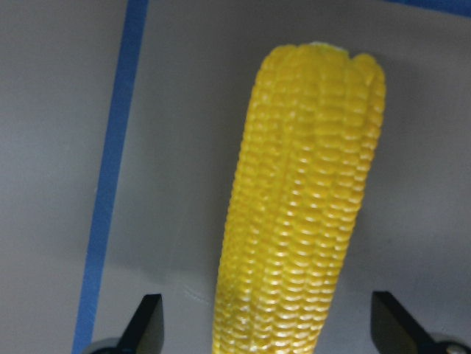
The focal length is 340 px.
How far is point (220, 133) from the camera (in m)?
0.163
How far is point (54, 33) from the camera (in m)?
0.164
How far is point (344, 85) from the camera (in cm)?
11.2
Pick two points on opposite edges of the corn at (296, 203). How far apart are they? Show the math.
Physical size ≈ 4.7 cm
Opposite edges: (232, 191), (356, 216)
Size in pixels = √((356 - 232)² + (216 - 191)²) = 126 px
